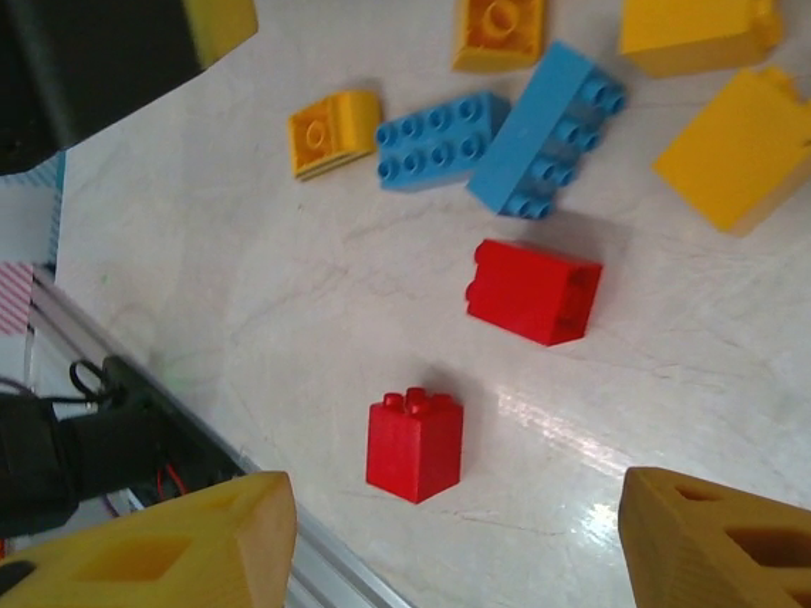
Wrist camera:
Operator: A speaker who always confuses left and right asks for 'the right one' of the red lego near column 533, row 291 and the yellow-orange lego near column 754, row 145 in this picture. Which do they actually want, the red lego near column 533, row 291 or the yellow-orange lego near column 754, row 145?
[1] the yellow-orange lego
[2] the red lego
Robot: 2
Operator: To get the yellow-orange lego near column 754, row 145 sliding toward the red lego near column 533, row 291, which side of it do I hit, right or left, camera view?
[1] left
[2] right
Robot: 2
